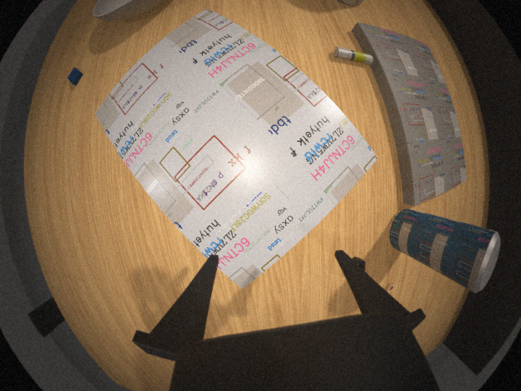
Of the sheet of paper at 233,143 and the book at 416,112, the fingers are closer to the sheet of paper.
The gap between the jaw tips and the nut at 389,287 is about 21 centimetres.
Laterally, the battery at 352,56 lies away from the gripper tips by 10 centimetres to the right.
